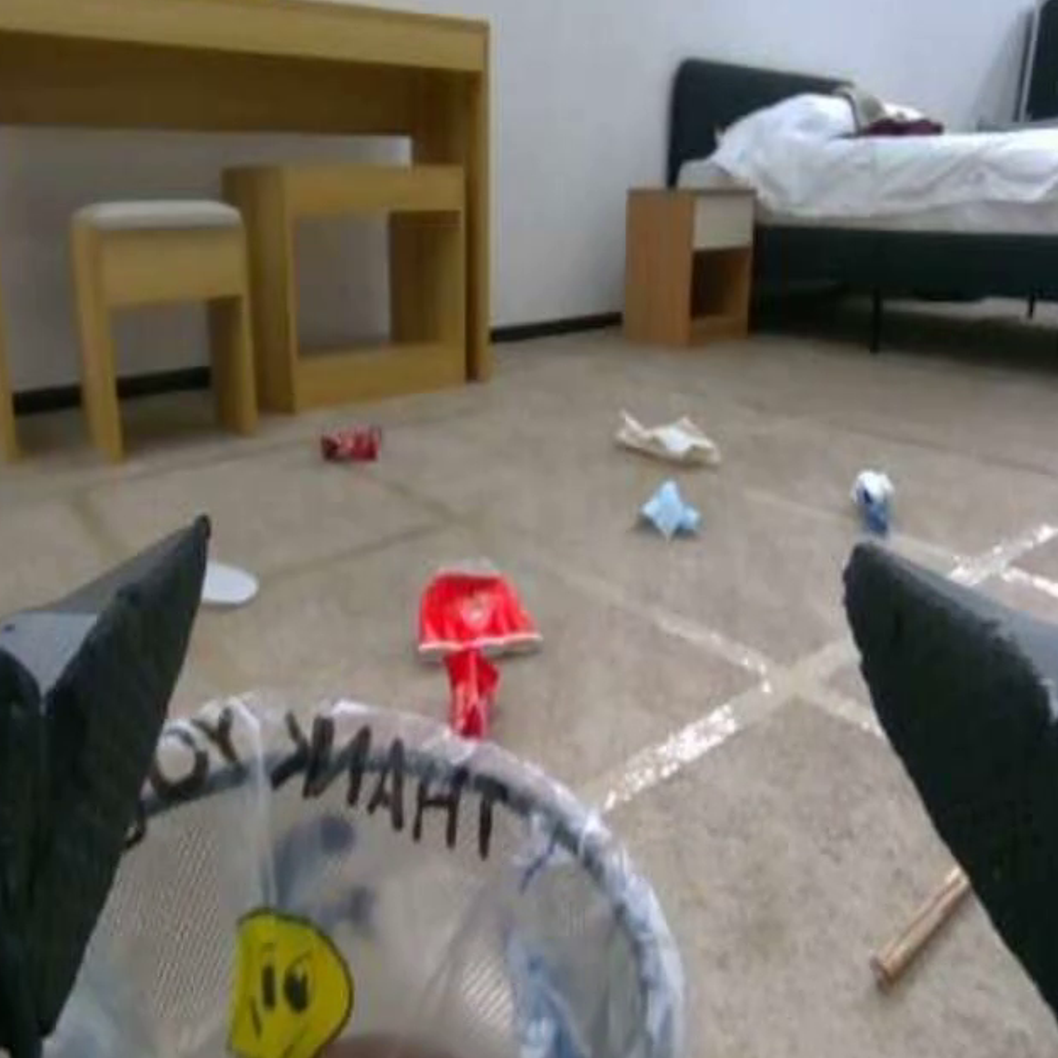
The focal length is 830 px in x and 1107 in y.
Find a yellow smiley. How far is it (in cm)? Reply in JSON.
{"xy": [290, 991], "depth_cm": 36.3}
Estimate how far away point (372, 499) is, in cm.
162.4
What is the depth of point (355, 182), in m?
2.239
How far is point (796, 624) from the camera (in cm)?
114.8
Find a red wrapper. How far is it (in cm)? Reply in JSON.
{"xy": [472, 673], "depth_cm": 95.7}
